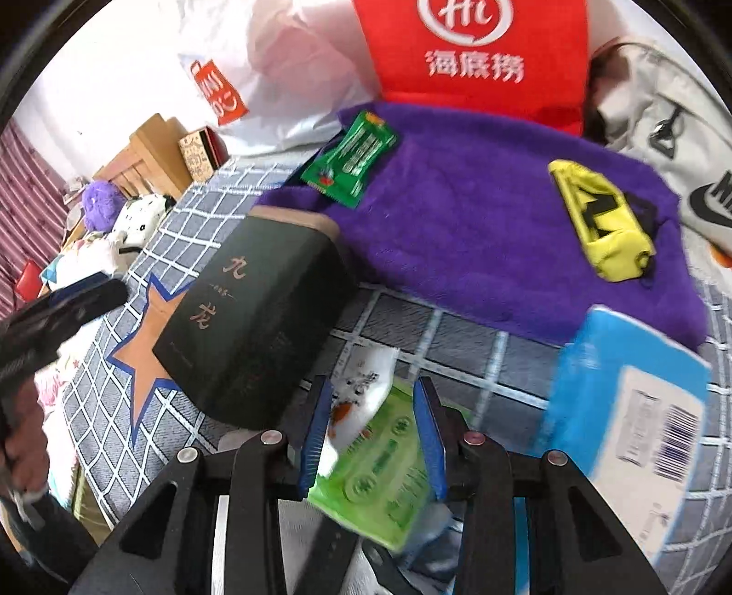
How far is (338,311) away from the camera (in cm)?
17.8

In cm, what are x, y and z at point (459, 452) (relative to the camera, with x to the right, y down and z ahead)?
(2.8, 4.6, 7.2)

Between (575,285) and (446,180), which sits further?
(446,180)

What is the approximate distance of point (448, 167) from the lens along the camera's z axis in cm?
23.6

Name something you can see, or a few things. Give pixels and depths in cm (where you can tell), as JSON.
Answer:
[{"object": "purple towel", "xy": [481, 206], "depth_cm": 20.3}, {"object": "blue box", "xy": [628, 395]}, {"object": "green sachet", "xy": [352, 155], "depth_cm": 24.6}, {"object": "yellow toy car", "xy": [600, 224], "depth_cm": 14.8}]

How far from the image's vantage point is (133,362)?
0.722ft

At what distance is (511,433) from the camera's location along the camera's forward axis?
12.3 cm

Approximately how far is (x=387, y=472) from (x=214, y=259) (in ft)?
0.51

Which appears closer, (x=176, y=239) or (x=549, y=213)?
(x=549, y=213)

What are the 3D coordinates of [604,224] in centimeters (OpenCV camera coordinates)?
(17.6, -5.7, 14.9)

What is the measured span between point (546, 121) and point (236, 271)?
302 mm

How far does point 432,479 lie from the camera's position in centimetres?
6.9

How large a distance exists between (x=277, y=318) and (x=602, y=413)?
147 millimetres

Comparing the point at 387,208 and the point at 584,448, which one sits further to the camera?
the point at 387,208

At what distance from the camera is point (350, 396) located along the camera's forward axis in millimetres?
118

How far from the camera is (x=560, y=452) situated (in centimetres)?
6.2

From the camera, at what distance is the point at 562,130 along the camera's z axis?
194 mm

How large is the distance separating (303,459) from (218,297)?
104 millimetres
